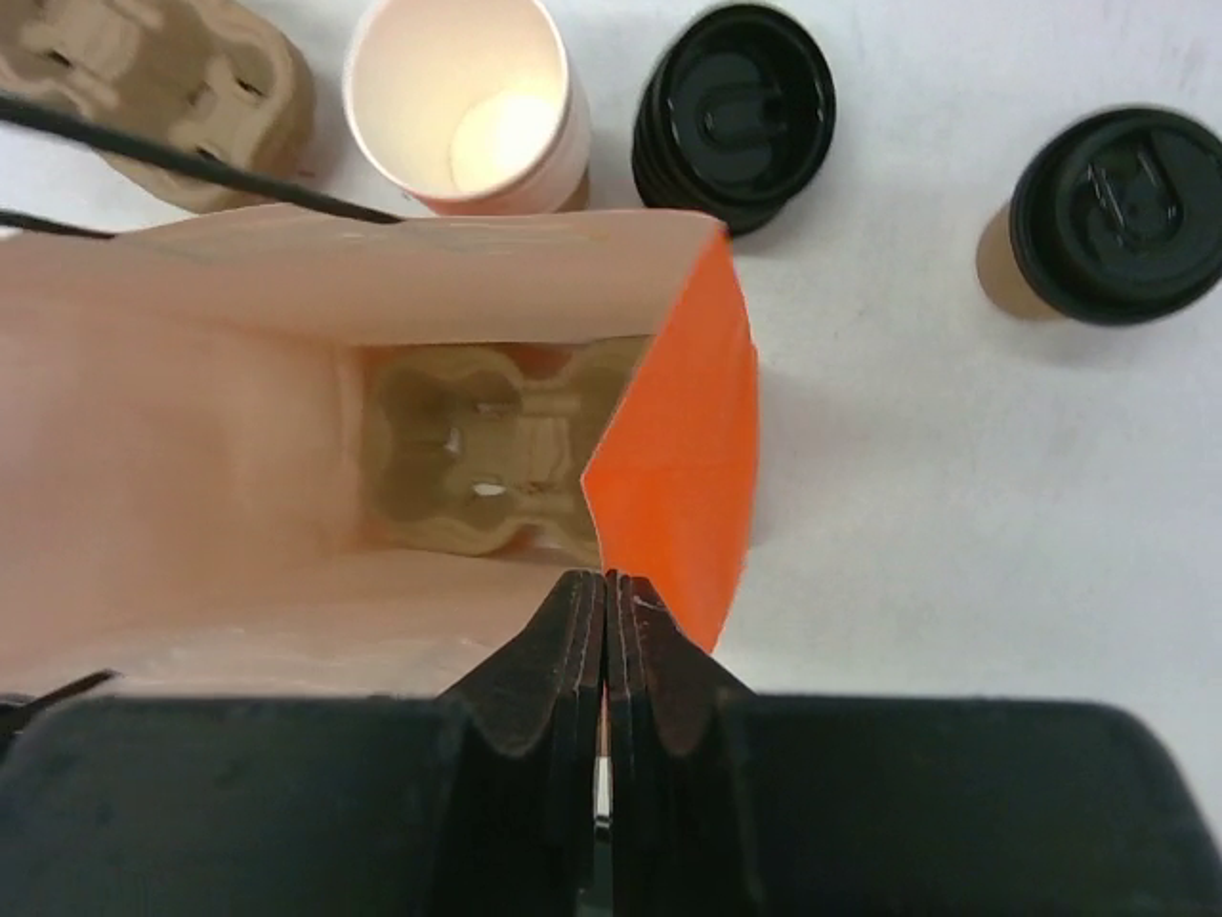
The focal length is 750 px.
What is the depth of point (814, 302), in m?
0.41
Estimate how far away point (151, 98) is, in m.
0.40
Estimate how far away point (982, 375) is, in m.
0.40
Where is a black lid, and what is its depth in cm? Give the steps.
Pixel: (1117, 205)
Endpoints: (1116, 111), (1116, 323)
Apparent size = 323 - 111 = 212 px
Actual size ≈ 8.3 cm
Depth = focal length × actual size / apparent size = 750 × 8.3 / 212 = 29.4 cm
